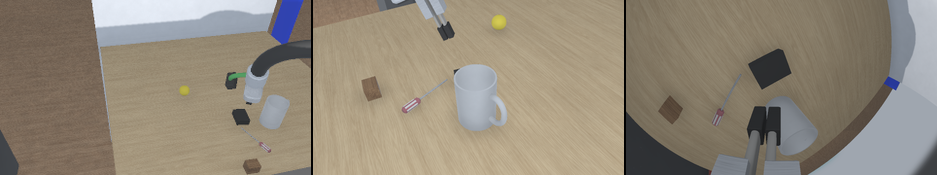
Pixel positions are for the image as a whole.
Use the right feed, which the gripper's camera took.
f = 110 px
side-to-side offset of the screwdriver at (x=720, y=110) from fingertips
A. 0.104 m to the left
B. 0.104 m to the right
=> A
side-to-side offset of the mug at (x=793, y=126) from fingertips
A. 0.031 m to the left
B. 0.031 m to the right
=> B
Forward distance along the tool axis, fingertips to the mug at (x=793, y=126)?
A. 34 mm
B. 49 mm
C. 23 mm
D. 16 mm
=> B
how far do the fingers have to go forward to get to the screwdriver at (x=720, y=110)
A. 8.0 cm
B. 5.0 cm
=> A
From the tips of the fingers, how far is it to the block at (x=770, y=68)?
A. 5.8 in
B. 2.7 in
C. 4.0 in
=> C
